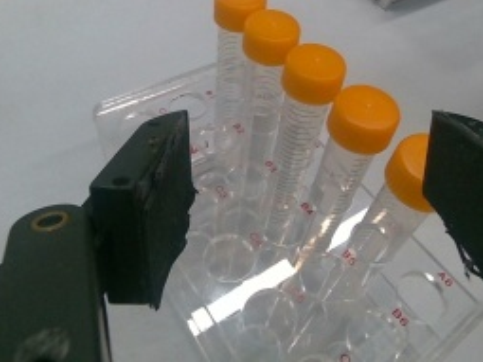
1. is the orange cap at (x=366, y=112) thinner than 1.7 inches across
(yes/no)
Yes
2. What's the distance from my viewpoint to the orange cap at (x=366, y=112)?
Approximately 124 millimeters
